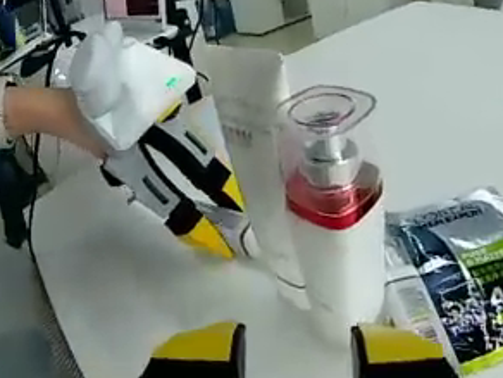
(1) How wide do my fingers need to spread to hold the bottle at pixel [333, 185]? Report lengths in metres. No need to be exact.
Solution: 0.04m
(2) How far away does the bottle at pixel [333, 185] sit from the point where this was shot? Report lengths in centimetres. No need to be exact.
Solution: 15cm
